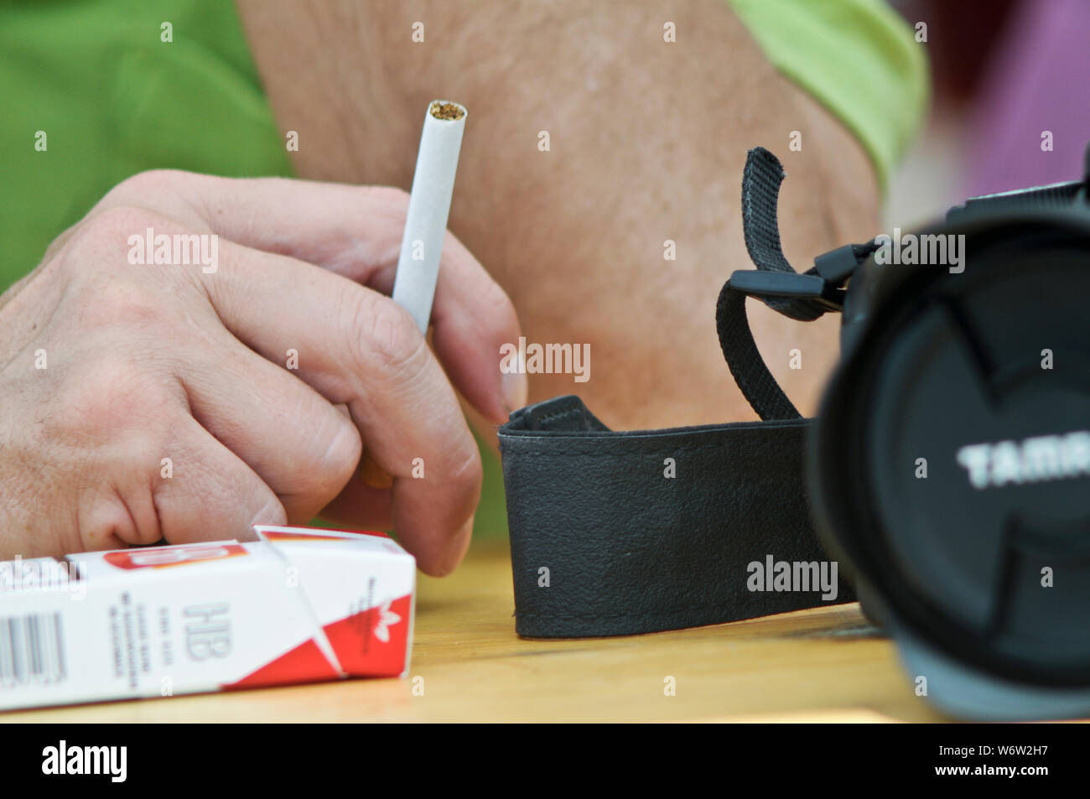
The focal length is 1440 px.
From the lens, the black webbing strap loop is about 10 inches away.
